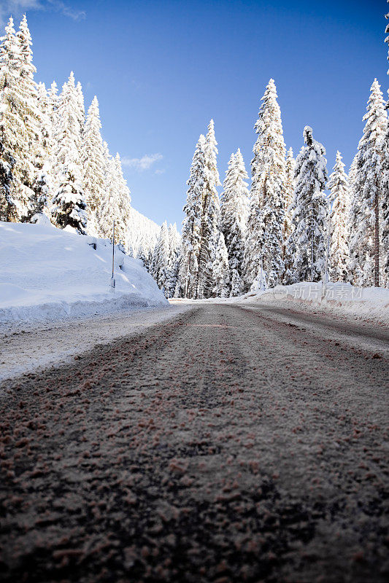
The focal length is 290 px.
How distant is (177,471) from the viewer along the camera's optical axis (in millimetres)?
1241

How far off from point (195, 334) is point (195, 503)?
3.79 meters

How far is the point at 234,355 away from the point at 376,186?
2691 centimetres

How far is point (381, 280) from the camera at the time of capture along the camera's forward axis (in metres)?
32.7

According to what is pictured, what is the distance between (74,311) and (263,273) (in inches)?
855

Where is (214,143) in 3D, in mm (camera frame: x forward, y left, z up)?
(32281, -2305, 16672)

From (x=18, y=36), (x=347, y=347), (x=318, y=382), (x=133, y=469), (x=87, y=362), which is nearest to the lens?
(x=133, y=469)

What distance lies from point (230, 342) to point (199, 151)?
3189 centimetres

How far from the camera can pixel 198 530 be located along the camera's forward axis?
940 millimetres

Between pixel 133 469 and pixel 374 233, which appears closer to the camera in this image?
pixel 133 469

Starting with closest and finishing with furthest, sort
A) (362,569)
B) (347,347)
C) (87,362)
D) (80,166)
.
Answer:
(362,569) < (87,362) < (347,347) < (80,166)

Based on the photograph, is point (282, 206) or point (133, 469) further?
point (282, 206)

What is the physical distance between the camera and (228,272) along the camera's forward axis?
108ft

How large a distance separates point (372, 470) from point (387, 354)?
323cm

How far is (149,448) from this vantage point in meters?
1.42

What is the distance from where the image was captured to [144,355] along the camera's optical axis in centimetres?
335

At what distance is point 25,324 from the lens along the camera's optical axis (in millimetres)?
5902

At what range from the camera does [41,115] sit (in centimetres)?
2470

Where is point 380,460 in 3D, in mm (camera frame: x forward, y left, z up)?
(1347, -876, -799)

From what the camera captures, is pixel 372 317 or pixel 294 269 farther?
pixel 294 269

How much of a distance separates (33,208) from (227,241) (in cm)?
2096

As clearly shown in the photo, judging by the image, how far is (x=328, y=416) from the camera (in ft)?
5.94

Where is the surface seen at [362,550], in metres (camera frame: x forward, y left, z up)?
(0.85, -0.50, -0.77)
